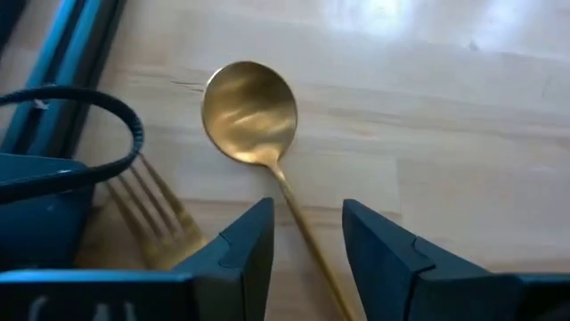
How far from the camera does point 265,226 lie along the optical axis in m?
0.080

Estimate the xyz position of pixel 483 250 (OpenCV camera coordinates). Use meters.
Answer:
(0.105, 0.047, 0.154)

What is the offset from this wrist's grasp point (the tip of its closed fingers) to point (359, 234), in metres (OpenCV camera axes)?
(0.012, 0.003, -0.022)

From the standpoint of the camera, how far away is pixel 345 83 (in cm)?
18.2

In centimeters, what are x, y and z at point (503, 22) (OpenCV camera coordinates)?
(16.5, -10.7, 21.7)

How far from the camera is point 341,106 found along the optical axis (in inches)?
6.91

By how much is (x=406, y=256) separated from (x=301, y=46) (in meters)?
0.158

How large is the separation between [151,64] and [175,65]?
14mm

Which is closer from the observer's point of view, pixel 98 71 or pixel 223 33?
pixel 98 71

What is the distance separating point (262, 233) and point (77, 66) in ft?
0.485

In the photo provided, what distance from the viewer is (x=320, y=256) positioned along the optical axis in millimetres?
142

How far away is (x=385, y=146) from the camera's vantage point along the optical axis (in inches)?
6.65

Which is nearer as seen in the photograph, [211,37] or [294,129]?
[294,129]

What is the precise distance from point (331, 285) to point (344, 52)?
0.470ft

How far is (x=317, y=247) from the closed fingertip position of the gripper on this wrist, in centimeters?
4.2

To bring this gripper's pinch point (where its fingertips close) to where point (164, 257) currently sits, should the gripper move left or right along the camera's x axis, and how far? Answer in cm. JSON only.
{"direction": "left", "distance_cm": 6.8}

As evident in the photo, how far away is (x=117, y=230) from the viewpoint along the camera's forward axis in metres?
0.136

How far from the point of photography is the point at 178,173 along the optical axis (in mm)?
150

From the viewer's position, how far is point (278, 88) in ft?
0.525

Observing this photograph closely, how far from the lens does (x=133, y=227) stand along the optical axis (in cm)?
13.7

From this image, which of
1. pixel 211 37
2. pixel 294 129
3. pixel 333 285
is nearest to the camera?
pixel 333 285

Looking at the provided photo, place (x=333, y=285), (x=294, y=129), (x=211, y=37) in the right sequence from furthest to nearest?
(x=211, y=37) > (x=294, y=129) > (x=333, y=285)

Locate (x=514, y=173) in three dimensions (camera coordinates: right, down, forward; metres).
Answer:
(0.137, 0.006, 0.172)

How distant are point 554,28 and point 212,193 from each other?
0.281m

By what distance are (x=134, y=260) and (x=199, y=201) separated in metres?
0.039

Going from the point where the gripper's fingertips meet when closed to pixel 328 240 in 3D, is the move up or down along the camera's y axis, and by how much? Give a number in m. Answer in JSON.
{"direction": "down", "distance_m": 0.020}
